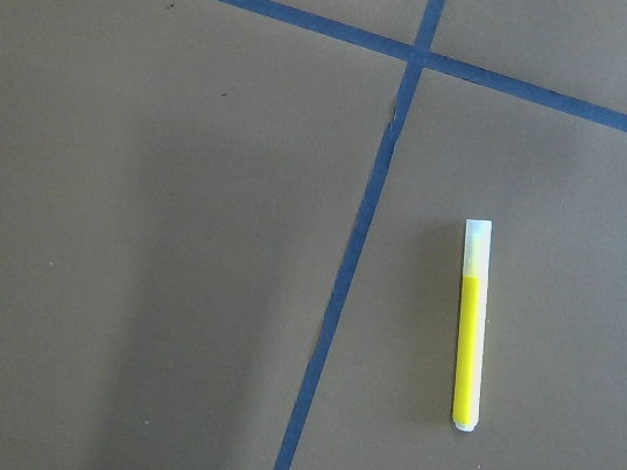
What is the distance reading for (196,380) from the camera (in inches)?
13.98

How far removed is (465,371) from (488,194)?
0.372 ft

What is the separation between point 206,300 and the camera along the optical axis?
0.353 meters

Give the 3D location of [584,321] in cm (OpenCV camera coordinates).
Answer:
(17.3, 5.5, 33.6)

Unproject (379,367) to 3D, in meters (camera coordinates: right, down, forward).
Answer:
(0.043, 0.086, 0.347)

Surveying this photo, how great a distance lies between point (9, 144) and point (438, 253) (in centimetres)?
28.6

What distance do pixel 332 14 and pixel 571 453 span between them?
0.320 meters

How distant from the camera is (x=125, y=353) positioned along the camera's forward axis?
0.358m

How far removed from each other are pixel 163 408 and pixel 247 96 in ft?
0.689

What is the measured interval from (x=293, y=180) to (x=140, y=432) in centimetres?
19.3

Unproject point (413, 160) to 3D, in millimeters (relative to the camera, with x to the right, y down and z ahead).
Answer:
(63, -47, 340)

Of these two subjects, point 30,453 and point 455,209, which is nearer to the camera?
point 455,209

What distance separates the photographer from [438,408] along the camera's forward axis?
34.5cm

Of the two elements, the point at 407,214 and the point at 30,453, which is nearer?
the point at 407,214

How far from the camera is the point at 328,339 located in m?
0.348

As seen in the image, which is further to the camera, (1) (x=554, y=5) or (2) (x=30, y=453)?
(2) (x=30, y=453)

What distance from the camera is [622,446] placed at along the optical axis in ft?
1.106

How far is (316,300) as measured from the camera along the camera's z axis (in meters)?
0.348

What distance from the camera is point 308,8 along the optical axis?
0.342 meters

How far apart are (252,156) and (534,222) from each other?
18.4 centimetres

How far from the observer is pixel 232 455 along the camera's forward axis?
35.5 centimetres
